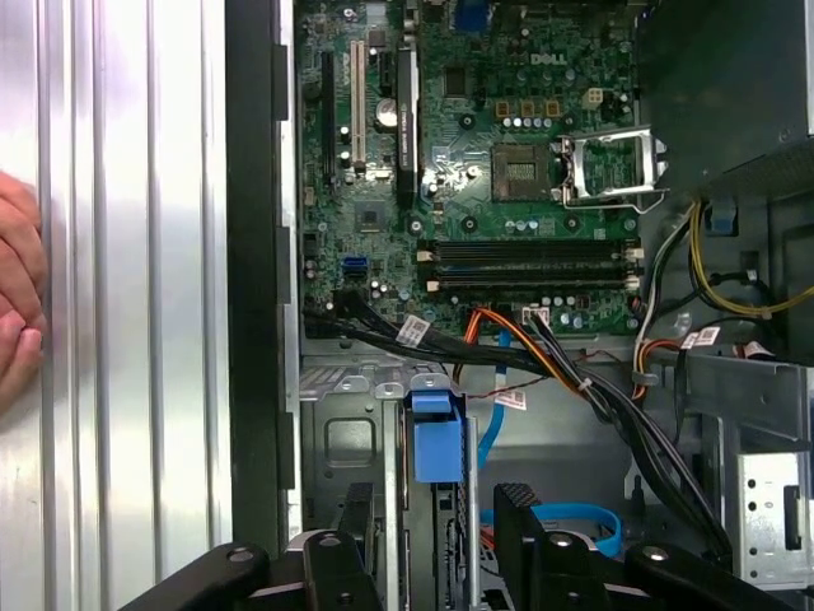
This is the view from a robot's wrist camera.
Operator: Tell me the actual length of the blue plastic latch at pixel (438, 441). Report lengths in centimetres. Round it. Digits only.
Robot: 4
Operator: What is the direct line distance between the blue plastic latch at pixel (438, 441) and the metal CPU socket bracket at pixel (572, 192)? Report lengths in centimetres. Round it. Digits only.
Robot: 23
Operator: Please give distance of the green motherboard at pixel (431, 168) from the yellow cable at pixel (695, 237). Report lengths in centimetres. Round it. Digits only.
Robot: 19
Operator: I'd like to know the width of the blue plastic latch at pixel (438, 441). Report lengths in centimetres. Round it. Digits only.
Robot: 2
